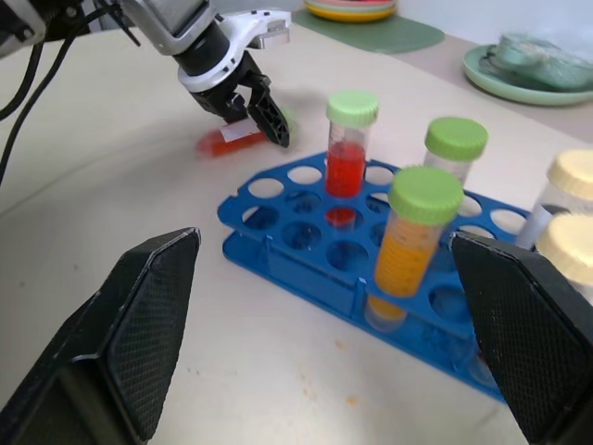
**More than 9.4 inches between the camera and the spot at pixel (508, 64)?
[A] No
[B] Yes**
B

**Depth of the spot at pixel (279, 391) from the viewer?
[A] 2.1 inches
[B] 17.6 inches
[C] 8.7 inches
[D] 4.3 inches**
C

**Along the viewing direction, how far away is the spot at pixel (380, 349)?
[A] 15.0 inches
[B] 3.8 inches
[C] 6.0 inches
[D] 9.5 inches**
D

